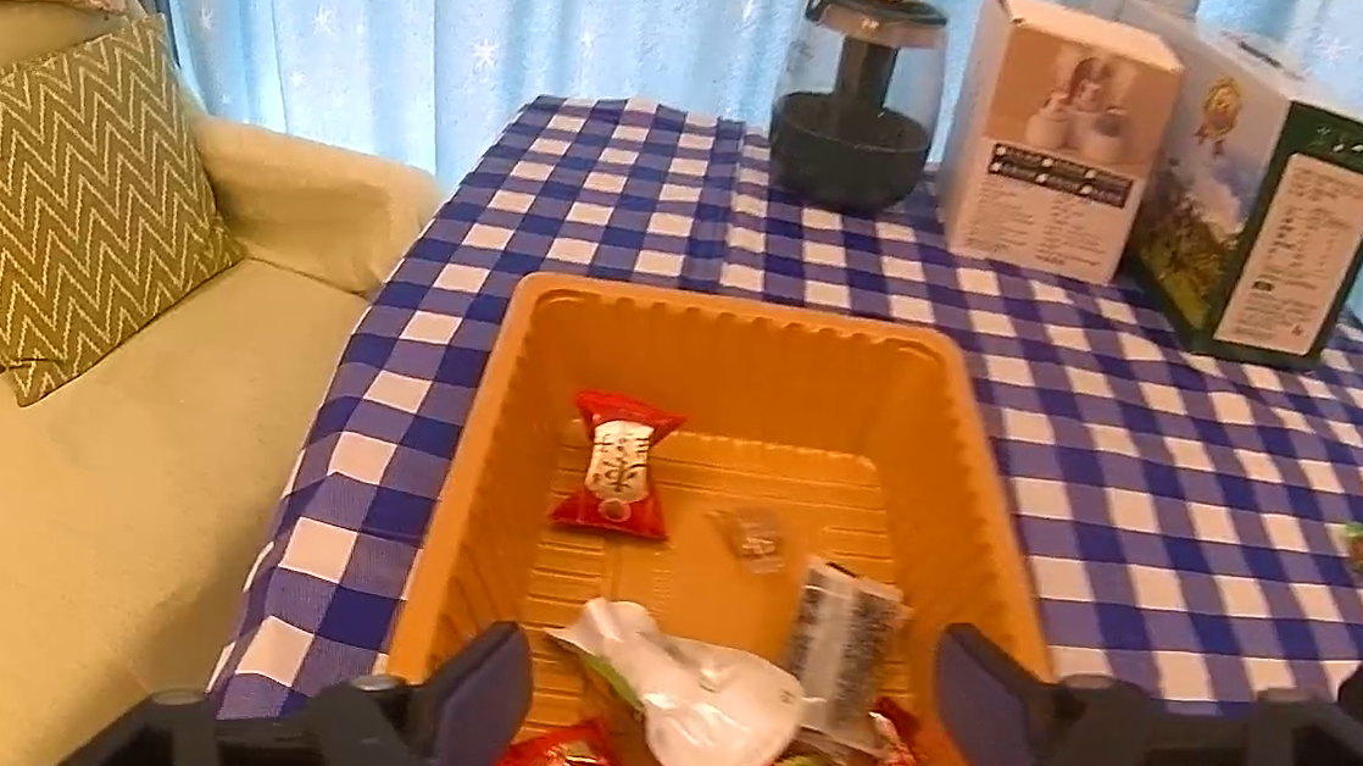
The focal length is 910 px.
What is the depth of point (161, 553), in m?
0.73
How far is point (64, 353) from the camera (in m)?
0.84
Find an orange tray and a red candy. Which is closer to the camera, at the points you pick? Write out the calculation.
Orange tray: pixel (845, 425), depth ≈ 45.3 cm
Red candy: pixel (615, 497), depth ≈ 38.5 cm
Comparison: 38.5 < 45.3
Answer: red candy
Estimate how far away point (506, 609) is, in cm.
33.5
